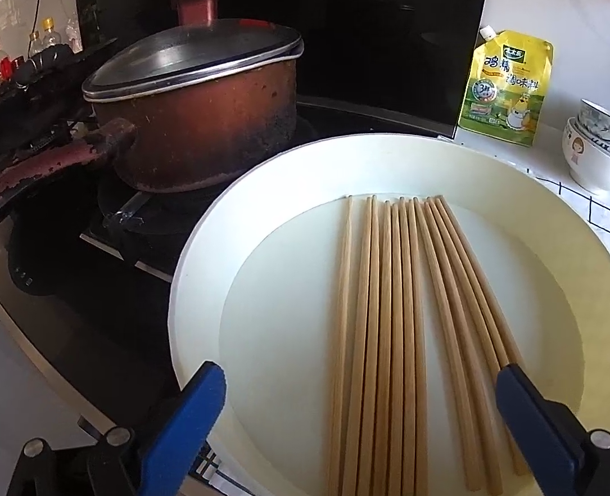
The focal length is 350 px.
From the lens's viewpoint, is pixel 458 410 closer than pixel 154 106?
Yes

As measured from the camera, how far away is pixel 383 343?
0.658 ft

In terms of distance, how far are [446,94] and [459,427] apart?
42.4 cm

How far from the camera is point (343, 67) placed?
462 mm

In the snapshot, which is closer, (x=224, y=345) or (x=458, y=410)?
(x=458, y=410)

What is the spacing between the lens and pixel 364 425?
0.17 m

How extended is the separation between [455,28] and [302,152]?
0.974 feet

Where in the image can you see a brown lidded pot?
(199, 118)

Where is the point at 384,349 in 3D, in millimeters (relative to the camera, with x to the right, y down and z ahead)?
(47, 61, 197)

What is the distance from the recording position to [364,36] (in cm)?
41.4

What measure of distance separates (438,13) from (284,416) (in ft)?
1.53

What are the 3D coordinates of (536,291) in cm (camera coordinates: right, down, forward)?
(18.1, 3.2, 22.5)

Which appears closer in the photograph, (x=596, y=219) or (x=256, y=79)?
(x=256, y=79)

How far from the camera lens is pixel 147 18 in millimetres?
509

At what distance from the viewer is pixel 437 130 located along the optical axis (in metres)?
0.45

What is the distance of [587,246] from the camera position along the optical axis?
19.5 centimetres

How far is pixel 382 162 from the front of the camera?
0.937ft

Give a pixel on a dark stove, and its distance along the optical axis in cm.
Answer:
(81, 298), 27.2 cm

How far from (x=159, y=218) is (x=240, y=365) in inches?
5.68
